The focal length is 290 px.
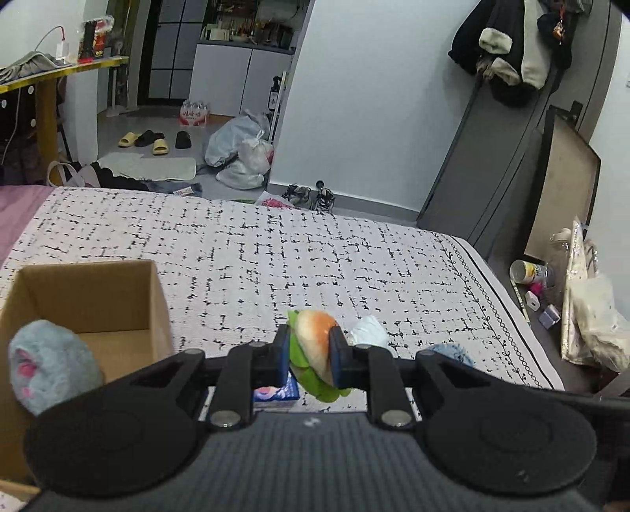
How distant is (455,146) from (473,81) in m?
0.390

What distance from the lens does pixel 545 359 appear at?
1.221 ft

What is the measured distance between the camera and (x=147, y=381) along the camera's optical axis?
74mm

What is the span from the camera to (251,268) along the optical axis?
1.320 feet

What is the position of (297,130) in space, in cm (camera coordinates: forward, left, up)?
(130.7, 6.0, 63.9)

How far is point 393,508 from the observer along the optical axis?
3.4 cm

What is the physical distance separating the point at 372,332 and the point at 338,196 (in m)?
1.272

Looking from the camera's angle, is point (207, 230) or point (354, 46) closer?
point (207, 230)

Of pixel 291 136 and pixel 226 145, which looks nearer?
pixel 291 136

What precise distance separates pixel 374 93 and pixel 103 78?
7.950ft

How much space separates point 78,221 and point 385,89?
52.66 inches

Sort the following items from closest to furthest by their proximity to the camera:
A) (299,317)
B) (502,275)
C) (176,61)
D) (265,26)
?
(299,317)
(502,275)
(265,26)
(176,61)

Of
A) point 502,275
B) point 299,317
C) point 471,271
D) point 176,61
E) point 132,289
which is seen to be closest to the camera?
point 299,317

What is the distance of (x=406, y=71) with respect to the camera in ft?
3.691

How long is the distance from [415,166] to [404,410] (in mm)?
1617

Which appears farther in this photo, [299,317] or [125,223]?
[125,223]

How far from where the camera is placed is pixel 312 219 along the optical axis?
1.740 ft

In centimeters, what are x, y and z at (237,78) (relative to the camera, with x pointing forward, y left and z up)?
(203.8, 60.9, 153.9)

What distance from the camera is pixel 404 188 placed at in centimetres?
155.8

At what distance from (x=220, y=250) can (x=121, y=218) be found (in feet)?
0.628

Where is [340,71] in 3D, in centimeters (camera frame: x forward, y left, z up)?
(112.3, -13.5, 87.4)

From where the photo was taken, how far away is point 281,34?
6.500 feet

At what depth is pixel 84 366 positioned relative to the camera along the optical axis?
0.174m
